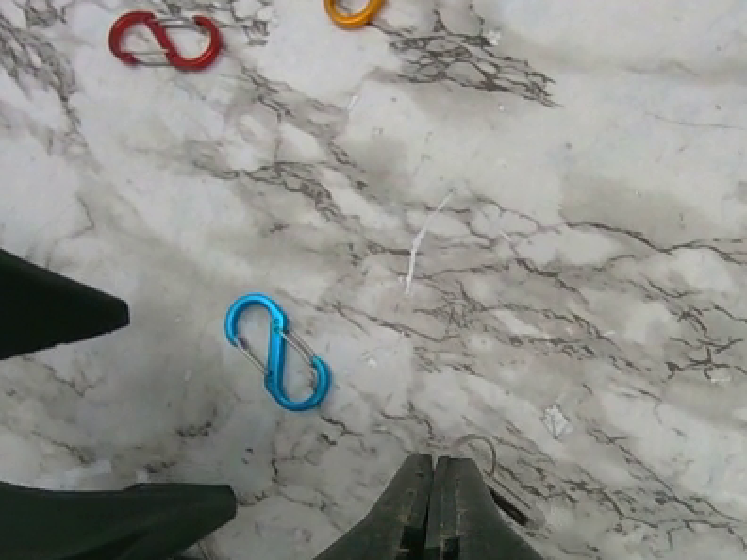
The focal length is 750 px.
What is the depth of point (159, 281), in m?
0.294
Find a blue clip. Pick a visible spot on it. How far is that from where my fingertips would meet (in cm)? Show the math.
Where the fingertips would meet: at (437, 470), depth ≈ 14.9 cm
Blue clip: at (272, 374), depth ≈ 27.5 cm
Ahead = object depth - fingertip depth = 27.5 - 14.9 = 12.6 cm
Right of the fingertips ≈ -6.7 cm
Down from the fingertips ≈ -2.0 cm
Straight-line distance = √(ahead² + right² + down²) = √(12.6² + (-6.7)² + (-2.0)²) = 14.4 cm
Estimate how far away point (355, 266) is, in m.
0.278
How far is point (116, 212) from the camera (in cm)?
30.3
